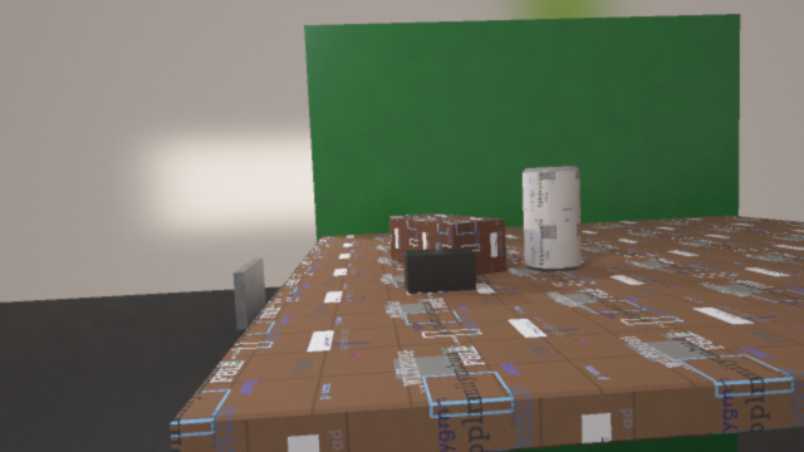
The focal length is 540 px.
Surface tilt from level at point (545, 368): 0°
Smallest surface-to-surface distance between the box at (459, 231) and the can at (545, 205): 27 mm
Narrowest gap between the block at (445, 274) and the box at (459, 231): 25 mm
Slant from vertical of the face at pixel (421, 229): 0°
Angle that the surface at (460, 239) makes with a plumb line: 0°
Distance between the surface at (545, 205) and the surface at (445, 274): 164 mm
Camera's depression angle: 5°
